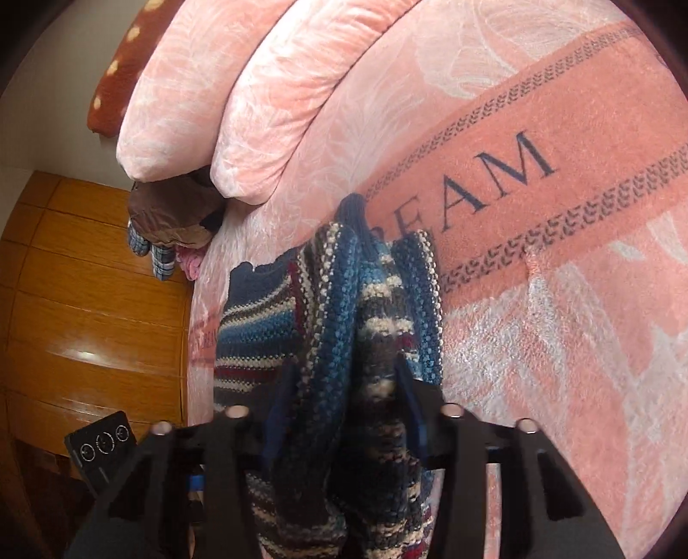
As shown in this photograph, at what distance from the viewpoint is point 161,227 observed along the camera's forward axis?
70.4cm

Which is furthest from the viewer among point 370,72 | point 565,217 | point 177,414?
point 177,414

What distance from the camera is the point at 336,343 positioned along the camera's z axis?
116mm

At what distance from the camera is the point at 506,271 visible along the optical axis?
0.12 metres

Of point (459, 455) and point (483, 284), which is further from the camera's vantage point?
point (483, 284)

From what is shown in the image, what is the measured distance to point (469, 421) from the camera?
2.77 inches

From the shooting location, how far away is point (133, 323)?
1542 mm

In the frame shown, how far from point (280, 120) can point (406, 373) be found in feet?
1.28

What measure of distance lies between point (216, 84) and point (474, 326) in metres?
0.45

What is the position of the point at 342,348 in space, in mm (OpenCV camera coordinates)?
(0, 24, 116)

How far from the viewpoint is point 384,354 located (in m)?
0.12

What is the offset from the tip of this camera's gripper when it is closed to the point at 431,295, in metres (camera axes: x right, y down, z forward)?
(0.048, -0.035, 0.014)

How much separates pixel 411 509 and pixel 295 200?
362 mm

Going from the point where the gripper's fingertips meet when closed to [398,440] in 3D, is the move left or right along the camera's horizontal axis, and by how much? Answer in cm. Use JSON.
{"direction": "right", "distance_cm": 2.5}

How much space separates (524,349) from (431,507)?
11.2 cm

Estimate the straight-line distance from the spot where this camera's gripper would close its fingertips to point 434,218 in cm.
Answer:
11.2

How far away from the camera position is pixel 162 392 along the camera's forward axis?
154.5 centimetres

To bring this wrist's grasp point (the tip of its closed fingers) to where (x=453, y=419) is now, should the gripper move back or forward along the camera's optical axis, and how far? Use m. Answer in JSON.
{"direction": "back", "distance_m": 0.057}

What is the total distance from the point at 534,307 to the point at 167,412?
2189 mm

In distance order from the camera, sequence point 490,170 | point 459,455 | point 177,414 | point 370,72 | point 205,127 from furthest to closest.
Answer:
point 177,414, point 205,127, point 370,72, point 490,170, point 459,455

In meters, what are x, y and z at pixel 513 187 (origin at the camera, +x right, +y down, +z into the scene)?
(0.099, -0.062, 0.123)

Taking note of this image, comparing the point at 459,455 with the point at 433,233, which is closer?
the point at 459,455

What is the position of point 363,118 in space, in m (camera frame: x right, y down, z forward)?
(0.023, -0.203, 0.257)

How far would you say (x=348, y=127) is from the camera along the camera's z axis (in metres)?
0.28

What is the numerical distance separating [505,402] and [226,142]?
0.47m

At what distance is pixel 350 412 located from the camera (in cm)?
11.7

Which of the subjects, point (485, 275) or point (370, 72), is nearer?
point (485, 275)
